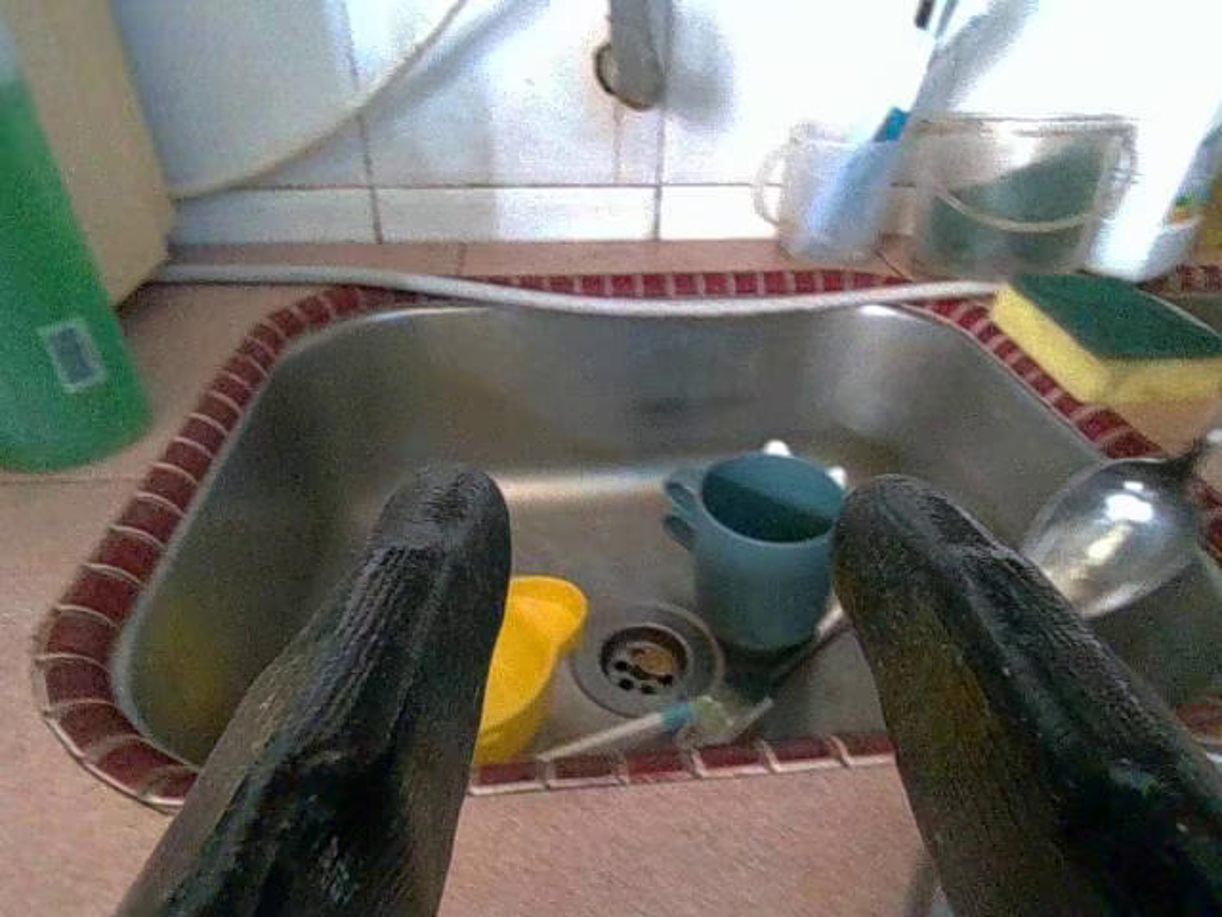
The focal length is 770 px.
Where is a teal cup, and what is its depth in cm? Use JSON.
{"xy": [753, 516], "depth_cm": 44.3}
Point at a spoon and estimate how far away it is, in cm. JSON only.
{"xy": [1114, 533], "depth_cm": 26.1}
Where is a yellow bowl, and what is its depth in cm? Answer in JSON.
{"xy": [545, 606], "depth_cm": 38.8}
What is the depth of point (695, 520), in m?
0.41
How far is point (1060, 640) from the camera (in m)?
0.07
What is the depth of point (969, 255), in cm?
45.0
